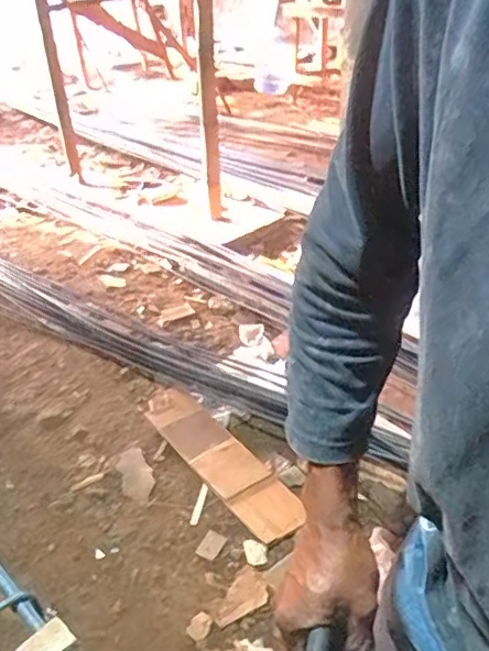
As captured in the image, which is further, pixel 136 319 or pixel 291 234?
pixel 291 234

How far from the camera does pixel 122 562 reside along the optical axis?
139.5 centimetres

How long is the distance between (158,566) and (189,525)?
12.6cm

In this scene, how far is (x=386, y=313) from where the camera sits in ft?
1.592

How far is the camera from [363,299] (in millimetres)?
468

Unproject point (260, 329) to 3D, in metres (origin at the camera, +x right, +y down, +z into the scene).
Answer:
(0.052, 0.014, 2.085)

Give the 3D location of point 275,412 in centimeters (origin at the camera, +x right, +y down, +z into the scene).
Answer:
(8.8, 25.0, 177.5)

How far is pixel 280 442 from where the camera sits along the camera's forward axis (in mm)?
1683

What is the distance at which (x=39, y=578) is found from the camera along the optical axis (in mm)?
1350

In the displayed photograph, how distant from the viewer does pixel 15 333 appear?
2.110 metres

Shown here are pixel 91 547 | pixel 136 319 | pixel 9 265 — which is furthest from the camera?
pixel 9 265

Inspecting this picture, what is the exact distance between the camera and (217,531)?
1450 millimetres

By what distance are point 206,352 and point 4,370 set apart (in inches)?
24.92

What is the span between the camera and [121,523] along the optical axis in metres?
1.476

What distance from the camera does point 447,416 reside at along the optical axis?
0.317 m

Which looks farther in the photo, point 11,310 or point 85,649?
point 11,310

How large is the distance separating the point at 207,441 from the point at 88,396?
16.19 inches

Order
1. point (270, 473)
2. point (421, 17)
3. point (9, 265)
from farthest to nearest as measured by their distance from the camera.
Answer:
point (9, 265)
point (270, 473)
point (421, 17)

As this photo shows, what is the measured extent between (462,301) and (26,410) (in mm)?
1670

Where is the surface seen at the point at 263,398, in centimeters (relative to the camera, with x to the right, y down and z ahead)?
(5.5, 21.3, 180.6)

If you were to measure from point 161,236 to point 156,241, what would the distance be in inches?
1.83

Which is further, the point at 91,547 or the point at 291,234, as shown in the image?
the point at 291,234

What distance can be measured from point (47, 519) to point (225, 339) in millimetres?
834
